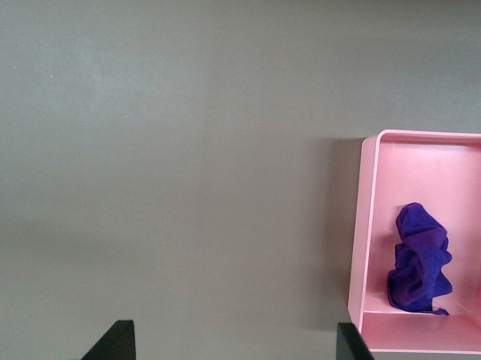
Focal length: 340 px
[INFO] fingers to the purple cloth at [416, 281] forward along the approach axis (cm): 33.7
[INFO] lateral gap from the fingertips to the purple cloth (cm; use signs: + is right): +24.5
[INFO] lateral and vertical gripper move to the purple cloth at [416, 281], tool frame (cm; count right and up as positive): (+24.5, -9.4)
